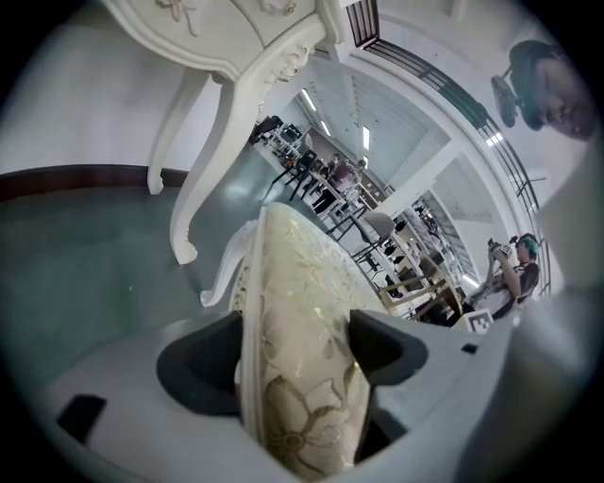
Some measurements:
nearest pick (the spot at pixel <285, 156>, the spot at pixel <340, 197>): the spot at pixel <340, 197>
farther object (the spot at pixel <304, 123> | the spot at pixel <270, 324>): the spot at pixel <304, 123>
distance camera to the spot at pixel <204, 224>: 0.606 metres
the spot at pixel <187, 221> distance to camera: 0.315 metres
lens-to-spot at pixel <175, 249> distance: 0.351 metres
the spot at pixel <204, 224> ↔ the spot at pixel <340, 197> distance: 2.472 metres
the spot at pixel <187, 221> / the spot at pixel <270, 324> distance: 0.370 metres
